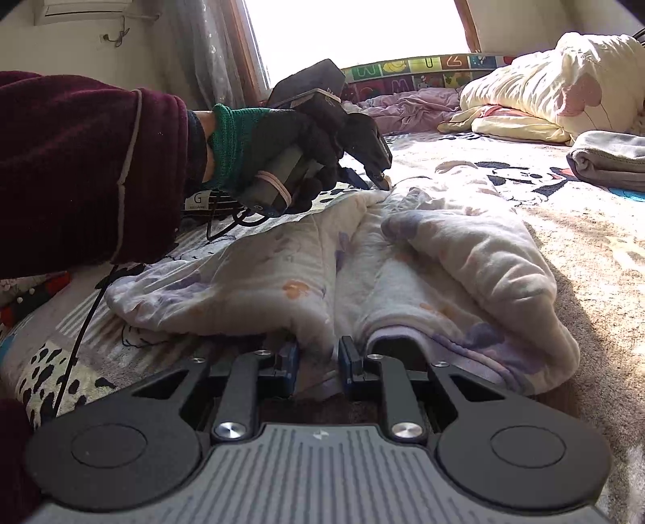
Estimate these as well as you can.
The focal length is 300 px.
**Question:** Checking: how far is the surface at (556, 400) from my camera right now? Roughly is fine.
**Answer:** Around 98 millimeters.

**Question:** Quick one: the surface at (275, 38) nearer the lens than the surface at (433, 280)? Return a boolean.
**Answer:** False

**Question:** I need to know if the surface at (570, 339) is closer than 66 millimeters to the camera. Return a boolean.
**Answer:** False

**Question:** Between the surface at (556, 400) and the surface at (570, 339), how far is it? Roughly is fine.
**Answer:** Around 29 millimeters.

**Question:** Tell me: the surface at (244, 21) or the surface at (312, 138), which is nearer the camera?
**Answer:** The surface at (312, 138).

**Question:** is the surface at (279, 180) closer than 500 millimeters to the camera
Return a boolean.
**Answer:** True

